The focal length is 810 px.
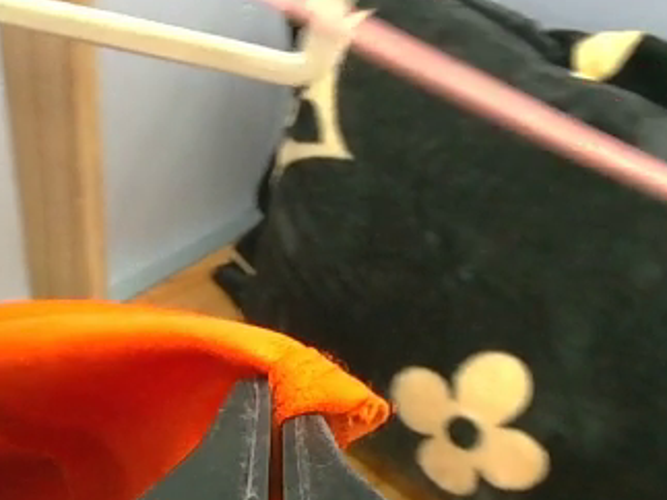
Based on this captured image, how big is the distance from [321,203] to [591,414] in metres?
0.219

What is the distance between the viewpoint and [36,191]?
16.02 inches

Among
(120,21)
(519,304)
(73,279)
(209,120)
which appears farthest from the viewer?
(209,120)

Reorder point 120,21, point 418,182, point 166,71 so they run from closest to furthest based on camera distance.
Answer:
point 120,21 < point 418,182 < point 166,71

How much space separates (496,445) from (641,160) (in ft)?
0.629

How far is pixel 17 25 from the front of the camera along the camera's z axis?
0.264m

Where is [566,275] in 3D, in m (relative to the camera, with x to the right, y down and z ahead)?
(0.134, 0.015, 0.474)

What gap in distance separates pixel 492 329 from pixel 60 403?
0.349 m

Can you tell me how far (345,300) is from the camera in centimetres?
54.6

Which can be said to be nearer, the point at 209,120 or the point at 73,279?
the point at 73,279

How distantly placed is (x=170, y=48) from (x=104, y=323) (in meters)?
0.136

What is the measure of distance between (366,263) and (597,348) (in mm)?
152

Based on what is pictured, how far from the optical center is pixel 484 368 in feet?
1.612

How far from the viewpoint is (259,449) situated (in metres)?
0.107

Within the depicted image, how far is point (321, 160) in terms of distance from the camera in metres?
0.556

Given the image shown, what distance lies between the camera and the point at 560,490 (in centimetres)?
49.0

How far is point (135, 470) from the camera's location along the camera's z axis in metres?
0.177

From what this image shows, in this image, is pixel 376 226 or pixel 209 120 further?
pixel 209 120

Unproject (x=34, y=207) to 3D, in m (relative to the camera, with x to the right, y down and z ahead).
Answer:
(-0.157, -0.022, 0.415)

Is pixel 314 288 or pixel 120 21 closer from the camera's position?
pixel 120 21

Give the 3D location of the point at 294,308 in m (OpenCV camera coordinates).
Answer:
(-0.030, 0.044, 0.594)

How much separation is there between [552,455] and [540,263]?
0.115 m

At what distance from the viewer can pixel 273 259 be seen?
613mm
